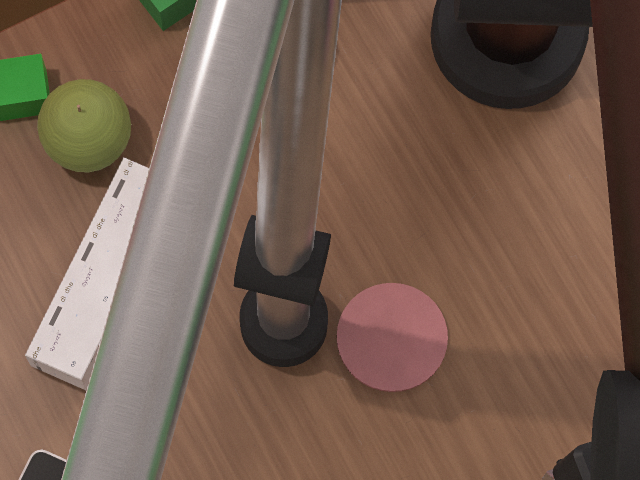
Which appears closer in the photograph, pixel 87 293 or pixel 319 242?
pixel 319 242

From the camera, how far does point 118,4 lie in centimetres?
161.7

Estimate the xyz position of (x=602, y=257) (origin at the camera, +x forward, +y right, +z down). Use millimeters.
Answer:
(1557, 230, 14)

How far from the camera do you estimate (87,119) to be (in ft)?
4.965

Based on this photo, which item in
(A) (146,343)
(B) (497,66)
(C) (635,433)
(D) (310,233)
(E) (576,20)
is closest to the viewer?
(A) (146,343)

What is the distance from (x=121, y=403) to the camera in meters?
0.800

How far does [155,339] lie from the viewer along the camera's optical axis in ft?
2.631

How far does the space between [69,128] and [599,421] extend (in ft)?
2.067

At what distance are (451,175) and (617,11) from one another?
0.608 meters

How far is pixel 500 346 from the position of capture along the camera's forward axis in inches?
60.42

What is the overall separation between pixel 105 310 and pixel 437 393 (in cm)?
27.1

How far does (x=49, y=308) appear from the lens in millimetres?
1499

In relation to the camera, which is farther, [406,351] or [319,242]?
[406,351]

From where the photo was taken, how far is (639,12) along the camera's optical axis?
964mm

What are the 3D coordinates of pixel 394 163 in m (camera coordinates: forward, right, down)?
(1.579, 0.062, -0.063)

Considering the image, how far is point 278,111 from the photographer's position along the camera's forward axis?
1.134 metres

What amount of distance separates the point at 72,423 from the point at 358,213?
287 millimetres
